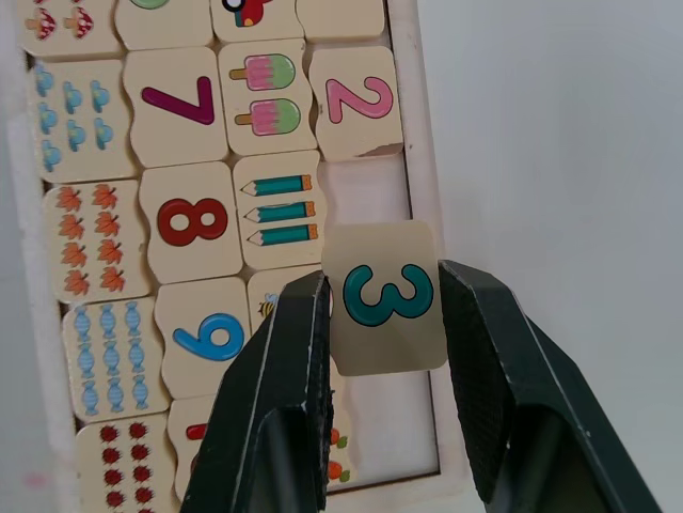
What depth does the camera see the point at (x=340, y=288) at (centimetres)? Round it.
10 cm
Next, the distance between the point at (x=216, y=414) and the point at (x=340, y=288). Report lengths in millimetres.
43 mm
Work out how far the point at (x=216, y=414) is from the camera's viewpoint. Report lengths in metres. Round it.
0.06 m
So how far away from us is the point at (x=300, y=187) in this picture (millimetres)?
132 mm
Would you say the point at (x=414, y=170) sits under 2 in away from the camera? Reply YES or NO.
NO
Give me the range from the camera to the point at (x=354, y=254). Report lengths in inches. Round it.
4 in
